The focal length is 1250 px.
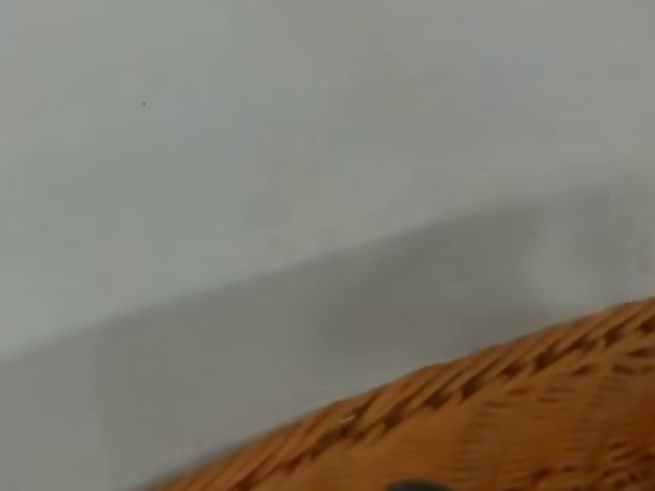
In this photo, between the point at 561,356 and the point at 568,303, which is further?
the point at 568,303

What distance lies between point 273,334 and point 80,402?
7.3cm

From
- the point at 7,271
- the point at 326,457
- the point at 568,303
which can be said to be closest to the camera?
the point at 326,457

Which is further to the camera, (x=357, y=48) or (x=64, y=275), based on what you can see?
(x=357, y=48)

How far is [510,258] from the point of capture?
48.3 cm

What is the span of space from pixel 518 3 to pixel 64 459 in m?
0.27

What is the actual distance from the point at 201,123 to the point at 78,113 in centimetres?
4.5

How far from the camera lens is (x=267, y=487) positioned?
0.32 metres

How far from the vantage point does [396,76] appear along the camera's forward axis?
493 millimetres

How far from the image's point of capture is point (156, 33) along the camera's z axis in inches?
18.12

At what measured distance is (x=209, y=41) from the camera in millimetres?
467

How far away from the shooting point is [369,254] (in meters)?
0.46

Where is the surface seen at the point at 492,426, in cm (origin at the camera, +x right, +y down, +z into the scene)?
(4.9, 5.4, 37.7)

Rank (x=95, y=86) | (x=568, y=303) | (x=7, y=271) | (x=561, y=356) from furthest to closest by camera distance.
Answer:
(x=568, y=303), (x=95, y=86), (x=7, y=271), (x=561, y=356)

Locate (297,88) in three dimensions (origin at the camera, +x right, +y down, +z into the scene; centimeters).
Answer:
(-1.1, -5.9, 47.5)

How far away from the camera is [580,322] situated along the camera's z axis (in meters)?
0.38

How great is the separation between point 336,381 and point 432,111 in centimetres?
12.1

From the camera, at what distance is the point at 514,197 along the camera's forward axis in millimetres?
494

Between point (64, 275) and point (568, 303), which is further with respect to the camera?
point (568, 303)

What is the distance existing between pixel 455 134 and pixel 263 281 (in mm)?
105

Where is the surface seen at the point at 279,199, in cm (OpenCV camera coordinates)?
(-1.7, -1.7, 45.5)

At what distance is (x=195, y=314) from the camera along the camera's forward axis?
427 mm

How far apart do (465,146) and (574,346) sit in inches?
5.49
